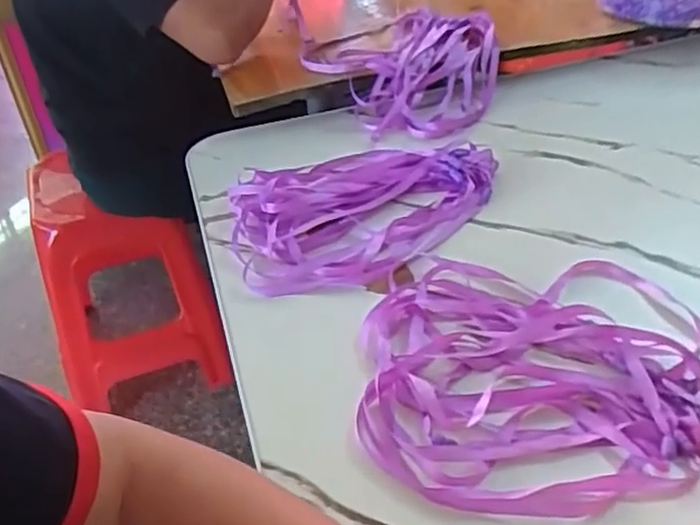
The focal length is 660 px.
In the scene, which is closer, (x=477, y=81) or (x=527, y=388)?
(x=527, y=388)

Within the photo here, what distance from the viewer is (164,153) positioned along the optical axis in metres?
1.065

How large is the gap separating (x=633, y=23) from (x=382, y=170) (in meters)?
0.480

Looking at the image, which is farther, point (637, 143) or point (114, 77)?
point (114, 77)

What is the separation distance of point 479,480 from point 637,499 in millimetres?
91

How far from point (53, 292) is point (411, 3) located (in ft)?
2.925

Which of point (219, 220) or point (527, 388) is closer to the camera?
point (527, 388)

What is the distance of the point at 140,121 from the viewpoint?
1.025 meters

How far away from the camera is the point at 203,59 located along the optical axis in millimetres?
940

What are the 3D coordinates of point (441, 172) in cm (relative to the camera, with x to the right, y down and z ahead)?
(9.5, -9.4, 70.1)

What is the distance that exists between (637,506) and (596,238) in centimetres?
27.6

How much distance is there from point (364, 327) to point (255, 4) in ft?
1.733

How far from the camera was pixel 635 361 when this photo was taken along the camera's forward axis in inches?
18.90

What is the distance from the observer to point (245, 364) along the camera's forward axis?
21.20 inches

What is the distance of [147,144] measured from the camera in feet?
3.464

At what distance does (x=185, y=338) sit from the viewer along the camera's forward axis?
1.347 metres

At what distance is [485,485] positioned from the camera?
414mm

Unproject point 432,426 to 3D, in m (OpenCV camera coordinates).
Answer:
(0.055, 0.110, 0.451)

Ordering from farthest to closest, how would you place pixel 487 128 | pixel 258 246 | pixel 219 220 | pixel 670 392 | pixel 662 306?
pixel 487 128 > pixel 219 220 > pixel 258 246 > pixel 662 306 > pixel 670 392

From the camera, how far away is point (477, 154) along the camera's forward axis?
2.314 feet

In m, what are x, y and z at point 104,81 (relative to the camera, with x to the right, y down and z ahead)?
(-0.380, -0.281, 1.006)

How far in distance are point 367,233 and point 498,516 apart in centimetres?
30.3

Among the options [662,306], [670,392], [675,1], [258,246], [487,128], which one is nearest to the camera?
[670,392]
